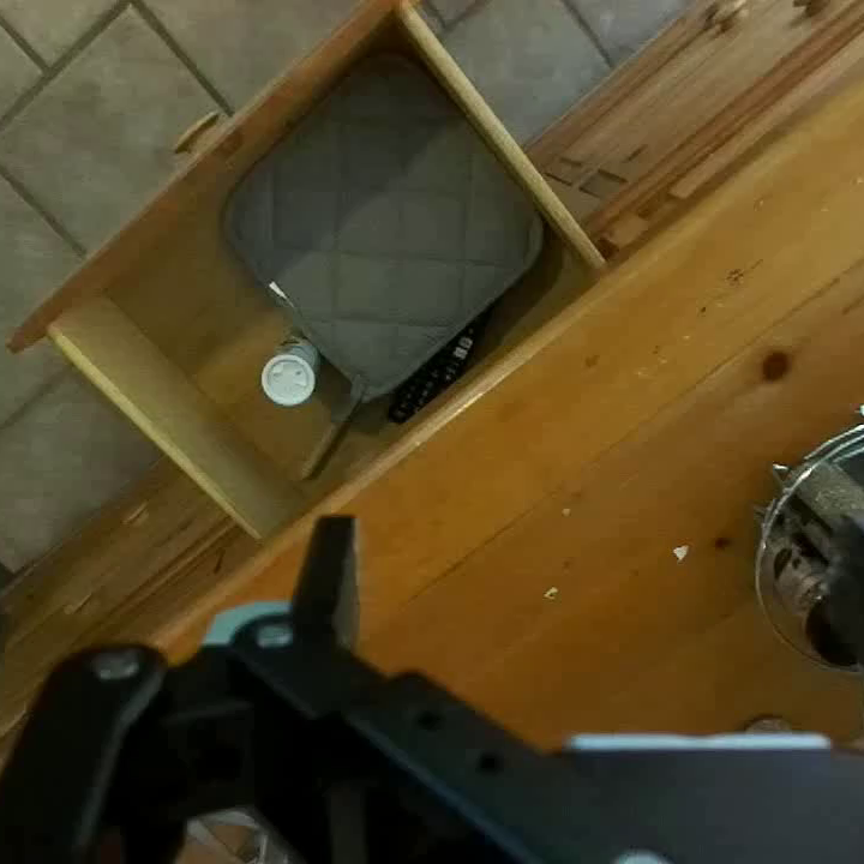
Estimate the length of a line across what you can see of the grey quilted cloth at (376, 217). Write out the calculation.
Physical size: about 20.2 cm
Edge pixels: (299, 127), (467, 322)
Size in the image = sqrt((467 - 299)^2 + (322 - 127)^2) = 257 px
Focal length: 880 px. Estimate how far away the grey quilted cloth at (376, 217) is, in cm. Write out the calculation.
Distance = focal length * physical size / size in the image = 880 * 20.2 / 257 = 69.2 cm
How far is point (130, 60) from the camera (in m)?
1.24
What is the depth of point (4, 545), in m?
1.48
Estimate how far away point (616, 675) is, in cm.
60.2
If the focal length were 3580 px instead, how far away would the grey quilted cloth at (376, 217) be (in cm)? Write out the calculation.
Distance = focal length * physical size / size in the image = 3580 * 20.2 / 257 = 281.4 cm
